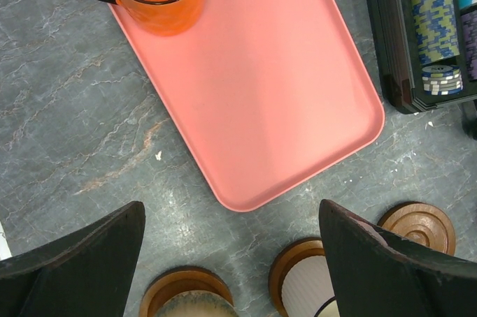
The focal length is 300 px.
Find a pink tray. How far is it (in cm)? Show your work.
Pixel: (259, 77)
Opposite edges: (170, 115), (342, 19)
Apparent span = sqrt((342 - 170)**2 + (115 - 19)**2) = 197 px
True span ~ 22.1 cm
Depth = focal length * true span / apparent span = 300 * 22.1 / 197 = 33.7 cm
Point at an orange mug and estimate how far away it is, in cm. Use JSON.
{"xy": [164, 17], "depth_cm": 26.9}
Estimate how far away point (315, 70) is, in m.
0.348
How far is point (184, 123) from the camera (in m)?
0.336
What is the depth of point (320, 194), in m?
0.365
